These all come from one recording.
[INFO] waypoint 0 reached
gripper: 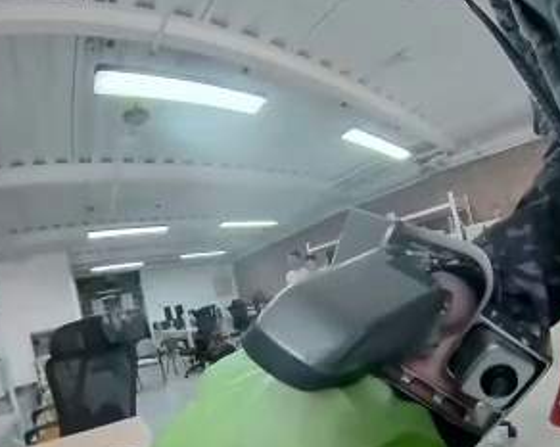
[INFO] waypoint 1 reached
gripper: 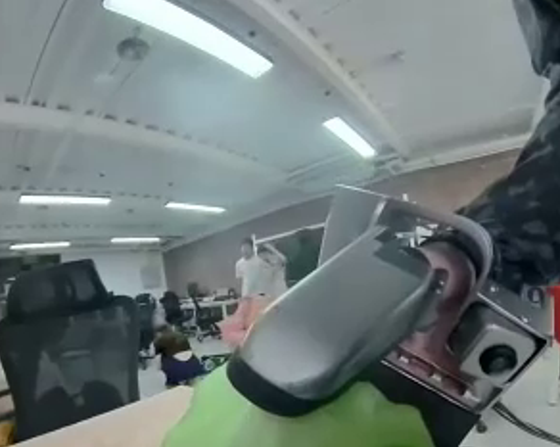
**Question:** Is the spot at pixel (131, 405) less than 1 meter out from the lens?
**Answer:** yep

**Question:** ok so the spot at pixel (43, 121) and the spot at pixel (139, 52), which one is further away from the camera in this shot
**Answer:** the spot at pixel (43, 121)

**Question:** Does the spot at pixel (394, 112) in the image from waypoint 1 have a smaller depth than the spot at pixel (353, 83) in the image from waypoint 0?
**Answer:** nope

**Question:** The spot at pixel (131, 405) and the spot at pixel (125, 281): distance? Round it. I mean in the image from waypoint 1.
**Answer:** around 5.2 meters

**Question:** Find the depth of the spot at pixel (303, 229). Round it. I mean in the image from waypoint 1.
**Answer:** around 5.0 meters

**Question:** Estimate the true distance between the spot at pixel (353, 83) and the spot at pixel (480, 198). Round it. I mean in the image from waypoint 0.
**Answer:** around 2.6 meters

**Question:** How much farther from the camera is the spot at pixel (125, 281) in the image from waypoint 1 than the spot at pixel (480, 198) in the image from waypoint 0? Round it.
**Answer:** 1.2 meters

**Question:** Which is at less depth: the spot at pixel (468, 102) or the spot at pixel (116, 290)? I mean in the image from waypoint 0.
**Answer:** the spot at pixel (468, 102)

